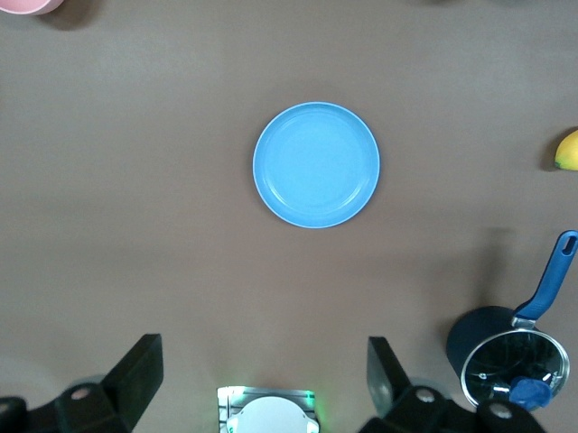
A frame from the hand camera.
Query: More than 1 m between the camera and the spot at (275, 177)? (yes/no)
Result: No
Query: 1.3 m — is the spot at (555, 170) closer than that to the camera? (yes/no)
Result: Yes
Query: What depth would a depth sensor at the camera report for the spot at (163, 305)? Report lengths in metres.
Result: ~0.645 m
Query: Please compute the straight-line distance between the spot at (132, 264) and the spot at (555, 170). Report lengths in metres.
Result: ~0.730 m
Query: Tell me: the spot at (16, 337) or the spot at (69, 133), which is nearer the camera?
Result: The spot at (69, 133)
